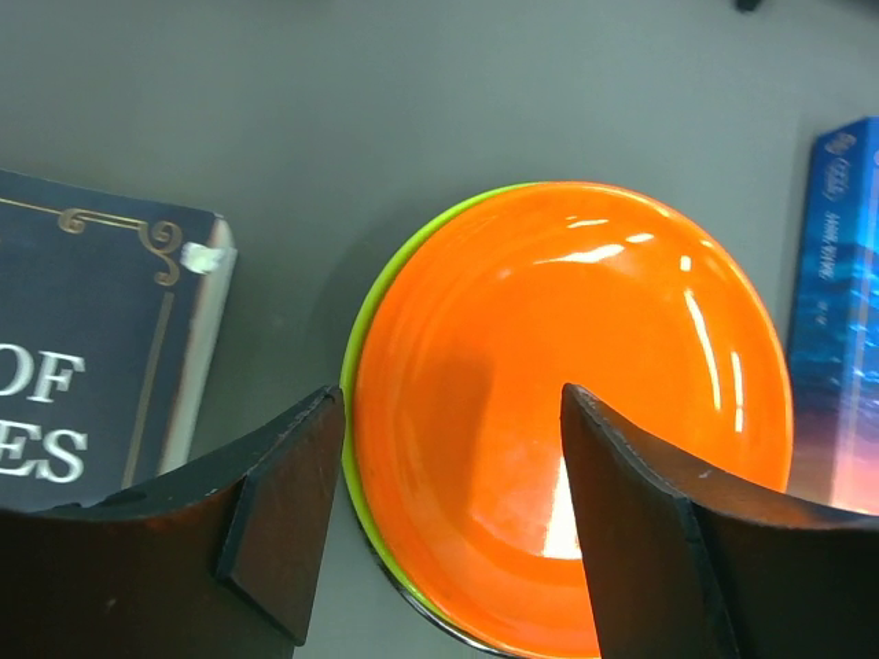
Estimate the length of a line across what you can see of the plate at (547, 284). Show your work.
True size ≈ 14.6 cm
Opposite edges: (389, 555), (726, 254)
Size in the image = √((726 − 389)² + (555 − 254)²) = 452 px
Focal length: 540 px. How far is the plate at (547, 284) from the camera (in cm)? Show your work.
Distance = focal length × true size / size in the image = 540 × 14.6 / 452 = 17.4 cm
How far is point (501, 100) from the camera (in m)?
0.21
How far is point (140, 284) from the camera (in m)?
0.14
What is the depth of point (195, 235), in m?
0.14
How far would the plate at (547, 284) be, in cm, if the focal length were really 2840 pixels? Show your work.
Distance = focal length × true size / size in the image = 2840 × 14.6 / 452 = 91.7 cm
